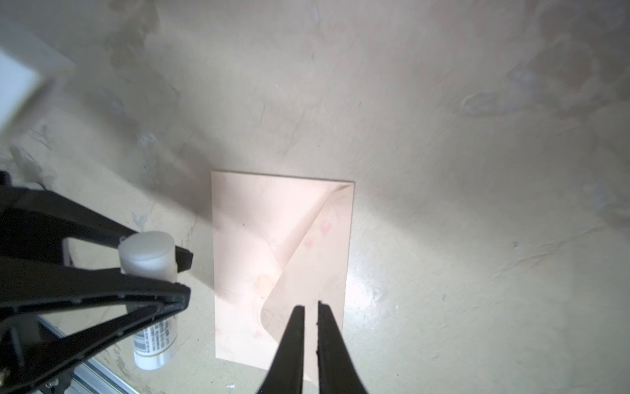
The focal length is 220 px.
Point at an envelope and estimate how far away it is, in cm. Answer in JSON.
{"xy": [281, 219], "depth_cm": 16.9}
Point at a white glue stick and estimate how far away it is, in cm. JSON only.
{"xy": [147, 251], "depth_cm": 11.5}
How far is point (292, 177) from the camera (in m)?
0.162
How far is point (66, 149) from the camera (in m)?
0.204
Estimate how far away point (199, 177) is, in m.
0.179
